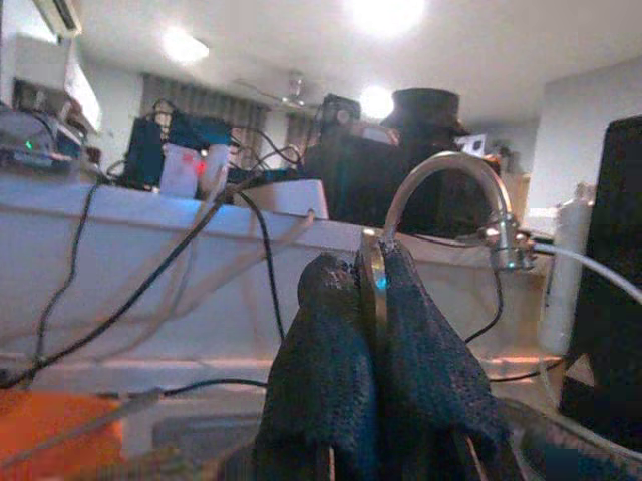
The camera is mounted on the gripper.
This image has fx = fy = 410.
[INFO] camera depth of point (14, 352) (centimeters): 40.7
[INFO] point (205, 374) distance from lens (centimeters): 50.7
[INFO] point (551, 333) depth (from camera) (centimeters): 63.5
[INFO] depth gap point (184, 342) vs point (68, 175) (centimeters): 11.3
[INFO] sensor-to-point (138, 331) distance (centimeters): 46.9
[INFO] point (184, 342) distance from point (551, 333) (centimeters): 54.4
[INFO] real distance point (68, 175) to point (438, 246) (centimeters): 47.8
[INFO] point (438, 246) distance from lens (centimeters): 61.2
